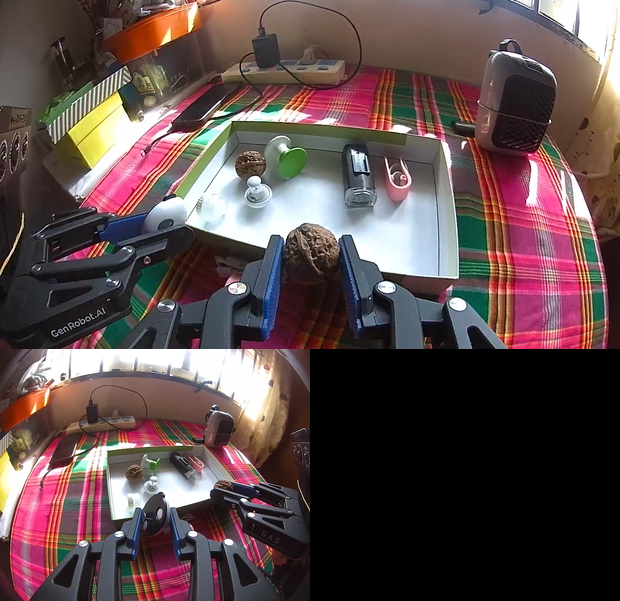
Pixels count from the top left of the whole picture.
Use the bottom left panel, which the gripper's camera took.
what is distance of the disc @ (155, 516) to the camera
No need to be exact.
about 11 centimeters
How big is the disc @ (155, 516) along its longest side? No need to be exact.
about 4 centimeters
